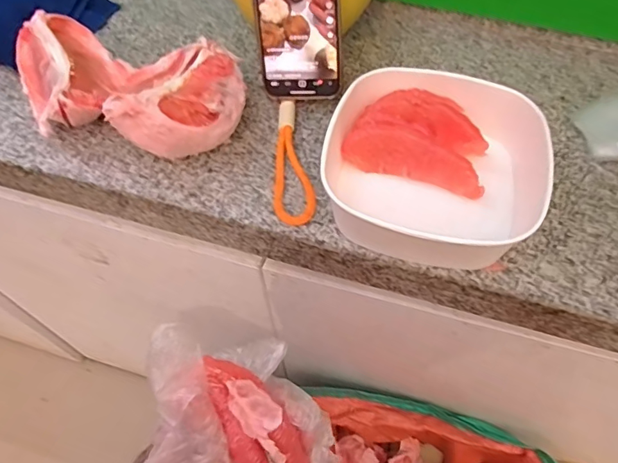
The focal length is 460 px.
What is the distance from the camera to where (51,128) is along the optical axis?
0.403 metres

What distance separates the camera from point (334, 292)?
424mm

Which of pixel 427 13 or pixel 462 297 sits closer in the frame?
pixel 462 297

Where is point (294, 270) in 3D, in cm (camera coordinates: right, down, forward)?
(-1.3, 3.6, 42.3)

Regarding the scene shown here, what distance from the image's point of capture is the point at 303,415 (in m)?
0.253

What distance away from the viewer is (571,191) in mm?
375

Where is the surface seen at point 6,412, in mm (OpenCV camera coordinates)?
(-684, 411, 1103)

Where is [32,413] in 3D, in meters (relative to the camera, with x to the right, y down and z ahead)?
(-0.640, 0.424, 1.123)

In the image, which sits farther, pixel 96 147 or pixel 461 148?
pixel 96 147

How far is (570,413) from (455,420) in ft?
0.457

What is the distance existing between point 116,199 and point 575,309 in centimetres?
37.0

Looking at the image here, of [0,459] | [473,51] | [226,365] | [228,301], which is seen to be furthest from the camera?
[0,459]

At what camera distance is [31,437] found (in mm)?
1117

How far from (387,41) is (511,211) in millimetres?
242

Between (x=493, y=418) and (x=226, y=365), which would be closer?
(x=226, y=365)

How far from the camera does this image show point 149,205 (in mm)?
390

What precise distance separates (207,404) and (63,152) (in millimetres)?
288

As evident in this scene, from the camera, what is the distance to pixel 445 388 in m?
0.541

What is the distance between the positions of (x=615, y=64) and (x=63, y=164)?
1.787 ft

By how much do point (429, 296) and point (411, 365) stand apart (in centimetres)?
19.2

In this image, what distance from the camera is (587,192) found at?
37.5 cm

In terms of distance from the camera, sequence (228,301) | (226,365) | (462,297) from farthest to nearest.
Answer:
(228,301) → (462,297) → (226,365)

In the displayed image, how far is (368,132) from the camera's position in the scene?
362 millimetres
